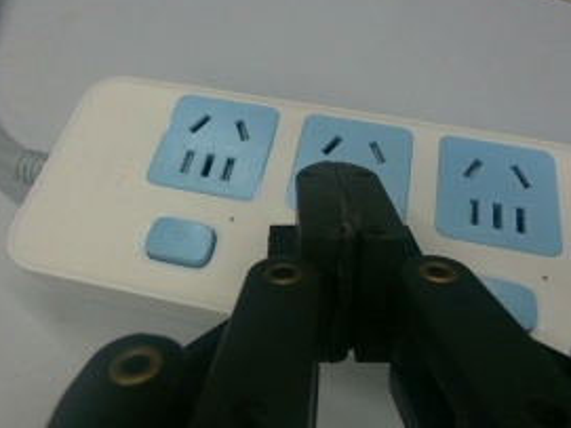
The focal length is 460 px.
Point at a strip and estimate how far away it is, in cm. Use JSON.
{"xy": [108, 184], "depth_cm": 13.4}
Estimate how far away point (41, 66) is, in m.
0.198
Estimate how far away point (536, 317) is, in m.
0.112
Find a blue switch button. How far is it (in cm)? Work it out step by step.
Pixel: (182, 241)
Endpoints: (148, 235), (212, 248)
Size in the image = √((212 − 148)² + (248 − 235)²) = 65 px
Actual size ≈ 1.8 cm
Distance from the camera = focal length × actual size / size in the image = 460 × 1.8 / 65 = 12.7 cm
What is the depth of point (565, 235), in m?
0.123
